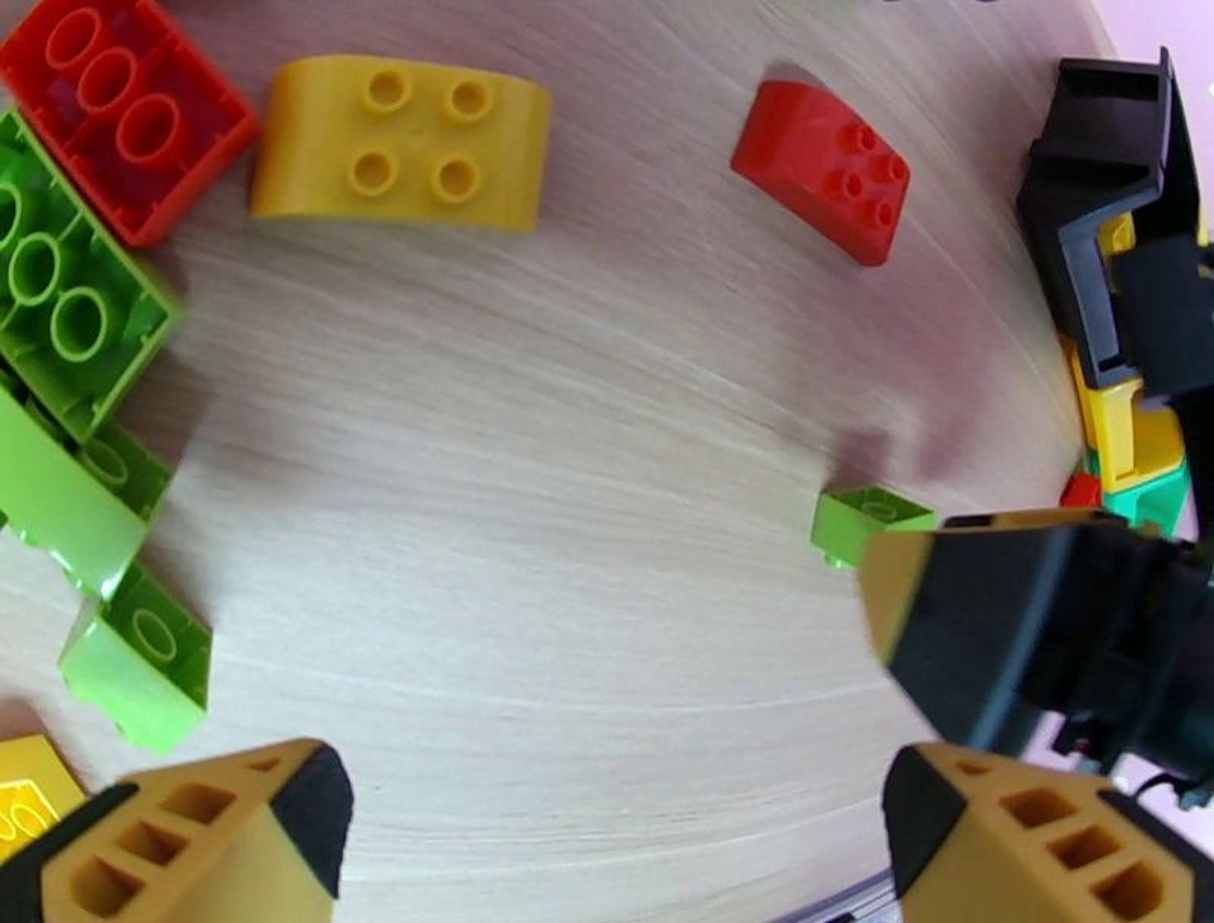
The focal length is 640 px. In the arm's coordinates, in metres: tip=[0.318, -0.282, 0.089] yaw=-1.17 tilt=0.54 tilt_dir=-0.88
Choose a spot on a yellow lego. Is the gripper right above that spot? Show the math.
Yellow lego: pixel (386, 138)
Where the gripper would land: (459, 577)
Error right in the picture ≈ -0.016 m
Error up in the picture ≈ 0.100 m
Picture right, in the arm's axes = (cos(yaw), sin(yaw)) = (cos(-1.17), sin(-1.17)) = (0.390, -0.921)
Picture up, in the arm's axes = (-sin(yaw), cos(yaw)) = (0.921, 0.390)
Move = error right * picture right + error up * picture up = -0.016 * (0.390, -0.921) + 0.100 * (0.921, 0.390) = (0.086, 0.054) m
Goal = tip + move = (0.318, -0.282) + (0.086, 0.054) = (0.404, -0.228) m
Distance to move = sqrt(0.086^2 + 0.054^2) = 0.102 m
Lined up (within 0.02 m)? 0.102 >= 0.02, so no
